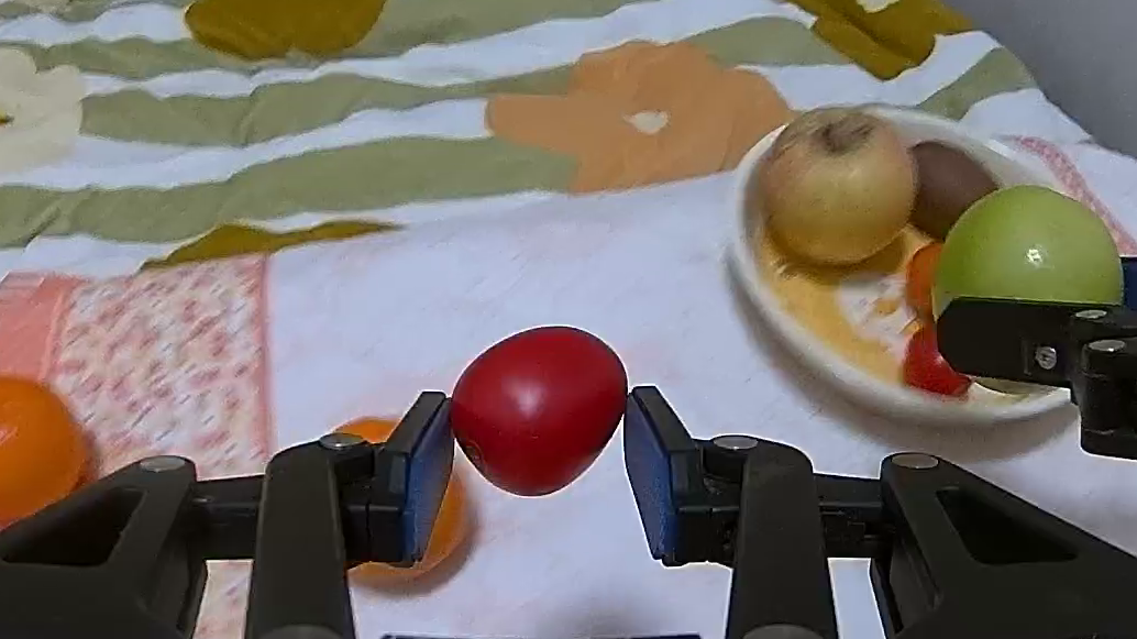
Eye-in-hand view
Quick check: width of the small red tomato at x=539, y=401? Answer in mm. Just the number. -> 33
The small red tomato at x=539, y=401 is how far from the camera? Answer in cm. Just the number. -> 14.1
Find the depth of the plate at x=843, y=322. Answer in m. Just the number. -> 0.351
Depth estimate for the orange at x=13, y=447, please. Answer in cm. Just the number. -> 26.1
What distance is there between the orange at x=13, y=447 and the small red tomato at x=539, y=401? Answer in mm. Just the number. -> 242
